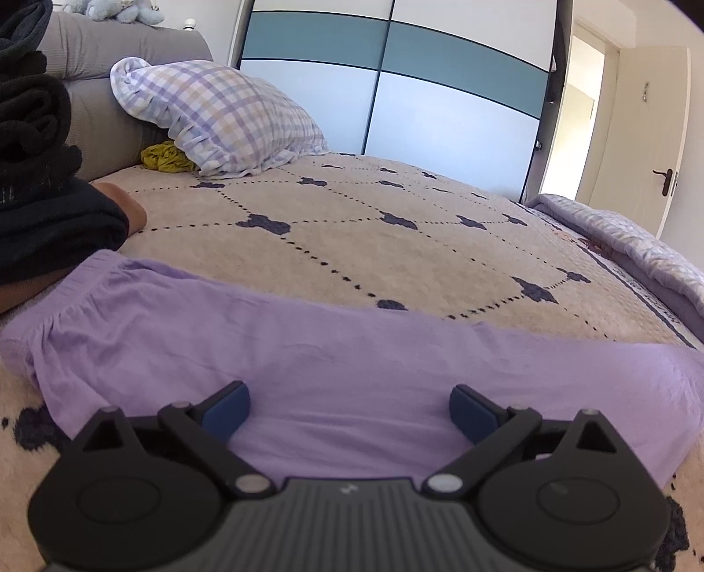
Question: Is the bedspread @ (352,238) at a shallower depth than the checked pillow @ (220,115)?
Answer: Yes

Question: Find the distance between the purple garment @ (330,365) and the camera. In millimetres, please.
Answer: About 160 millimetres

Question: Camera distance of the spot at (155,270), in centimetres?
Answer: About 18.8 centimetres

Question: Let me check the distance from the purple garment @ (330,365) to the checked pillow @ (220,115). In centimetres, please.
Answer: About 58.2 centimetres

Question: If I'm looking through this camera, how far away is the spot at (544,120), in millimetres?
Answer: About 1290 millimetres

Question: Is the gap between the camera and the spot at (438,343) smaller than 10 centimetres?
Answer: No

